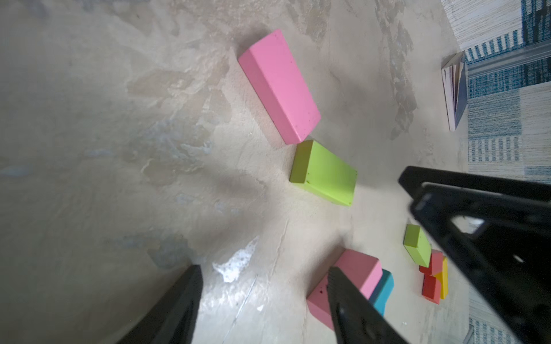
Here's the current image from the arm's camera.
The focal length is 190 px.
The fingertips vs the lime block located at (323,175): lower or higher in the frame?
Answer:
lower
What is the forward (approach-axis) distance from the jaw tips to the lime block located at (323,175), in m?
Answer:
0.051 meters
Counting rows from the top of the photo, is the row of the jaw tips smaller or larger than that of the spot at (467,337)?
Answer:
smaller
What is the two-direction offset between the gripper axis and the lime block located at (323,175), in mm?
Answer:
38 millimeters to the right, then 25 millimeters up
